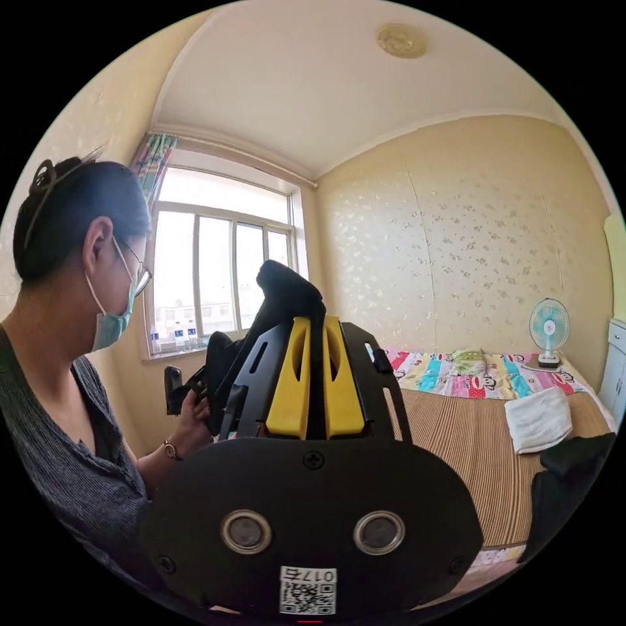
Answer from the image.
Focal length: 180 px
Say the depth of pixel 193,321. about 5.0 feet
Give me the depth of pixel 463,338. about 4.6 feet
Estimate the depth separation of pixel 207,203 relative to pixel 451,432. about 3.3 feet
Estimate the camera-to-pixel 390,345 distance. about 6.3 feet
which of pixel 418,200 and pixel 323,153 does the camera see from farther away pixel 323,153
